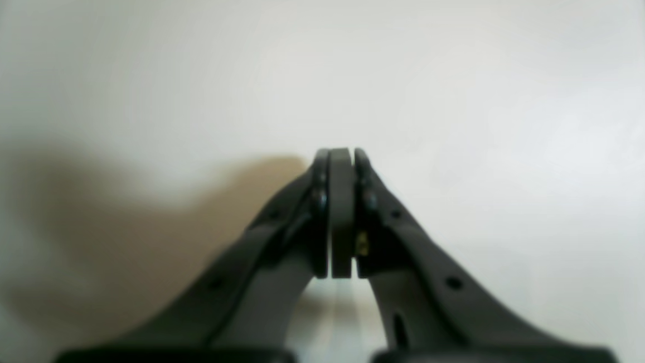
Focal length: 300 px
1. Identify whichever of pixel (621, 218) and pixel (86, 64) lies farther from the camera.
pixel (86, 64)
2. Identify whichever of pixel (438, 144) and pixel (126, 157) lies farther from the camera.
pixel (126, 157)
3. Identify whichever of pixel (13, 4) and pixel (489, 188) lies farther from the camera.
pixel (13, 4)
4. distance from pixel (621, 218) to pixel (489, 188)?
63 millimeters
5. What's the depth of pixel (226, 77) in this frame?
159 millimeters
